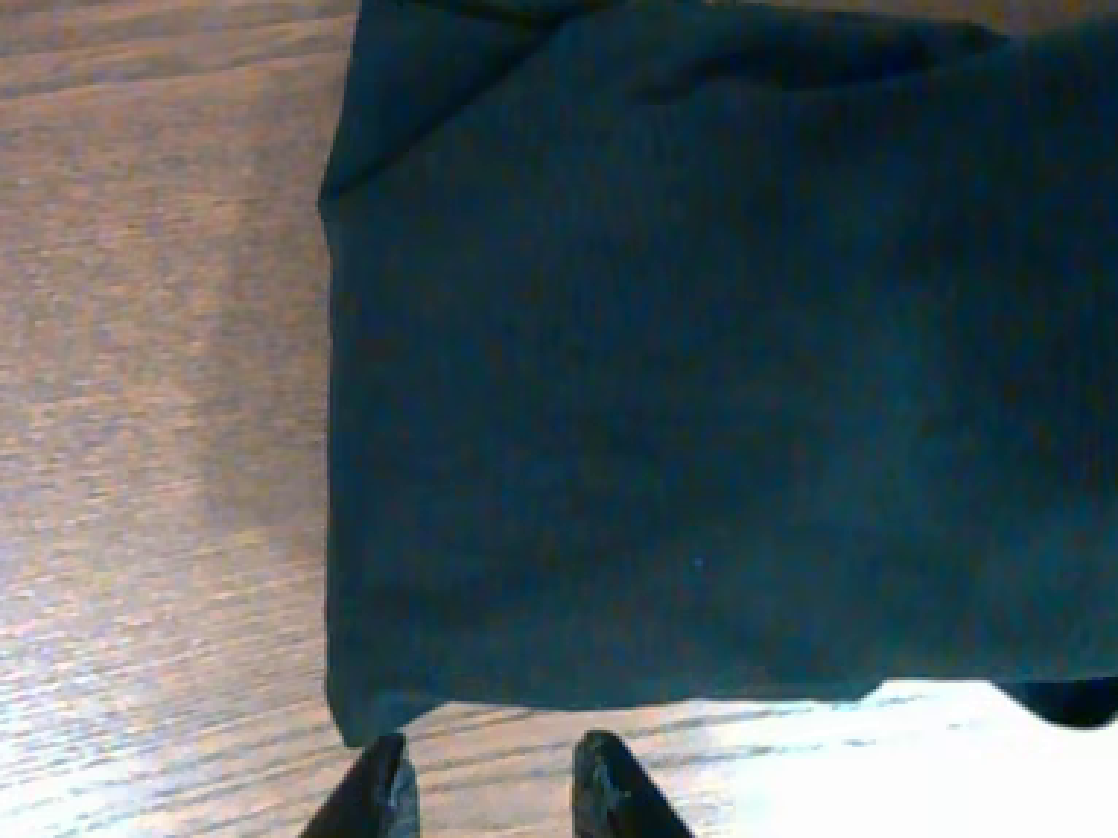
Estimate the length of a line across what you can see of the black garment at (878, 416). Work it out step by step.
Physical span: about 12.0 cm
Endpoints: (878, 18), (878, 681)
Apparent span = 681 - 18 = 663 px
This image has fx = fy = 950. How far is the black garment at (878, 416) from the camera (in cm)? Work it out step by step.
Distance from the camera = focal length * physical span / apparent span = 950 * 12.0 / 663 = 17.2 cm
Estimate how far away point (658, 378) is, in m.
0.16
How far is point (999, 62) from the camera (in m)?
0.17
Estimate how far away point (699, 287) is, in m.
0.16
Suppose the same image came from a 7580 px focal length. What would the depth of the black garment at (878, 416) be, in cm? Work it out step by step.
Distance from the camera = focal length * physical span / apparent span = 7580 * 12.0 / 663 = 137.2 cm
